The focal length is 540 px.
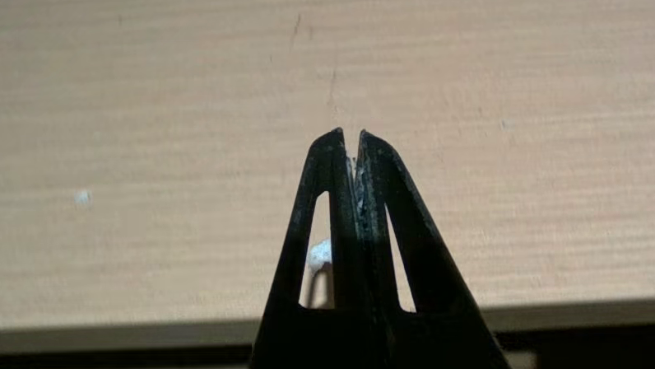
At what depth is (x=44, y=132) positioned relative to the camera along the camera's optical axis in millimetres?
285

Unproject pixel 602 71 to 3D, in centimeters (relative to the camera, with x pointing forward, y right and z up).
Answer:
(29.0, 14.7, 6.1)

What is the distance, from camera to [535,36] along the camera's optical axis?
0.997ft

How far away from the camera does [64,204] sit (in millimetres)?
262

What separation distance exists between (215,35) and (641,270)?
0.812ft

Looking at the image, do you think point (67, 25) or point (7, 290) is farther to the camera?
point (67, 25)

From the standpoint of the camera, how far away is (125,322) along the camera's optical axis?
0.232 metres

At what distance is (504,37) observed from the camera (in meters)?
0.304

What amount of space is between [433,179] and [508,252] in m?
0.048

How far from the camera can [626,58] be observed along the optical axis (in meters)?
0.293

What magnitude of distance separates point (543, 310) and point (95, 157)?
0.740 ft

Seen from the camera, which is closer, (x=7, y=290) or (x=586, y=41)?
(x=7, y=290)

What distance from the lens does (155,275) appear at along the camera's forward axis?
0.241m

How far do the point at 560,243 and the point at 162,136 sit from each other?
199 mm

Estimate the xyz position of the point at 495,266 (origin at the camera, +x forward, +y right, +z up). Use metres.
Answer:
(0.231, 0.071, -0.035)

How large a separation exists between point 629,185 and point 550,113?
2.04 inches

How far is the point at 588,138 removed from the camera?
0.267m

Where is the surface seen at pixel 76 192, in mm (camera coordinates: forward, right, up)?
(266, -127, -4)

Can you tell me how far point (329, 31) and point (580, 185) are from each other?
0.519ft

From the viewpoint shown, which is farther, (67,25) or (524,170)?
(67,25)

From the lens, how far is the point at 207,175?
10.48 inches
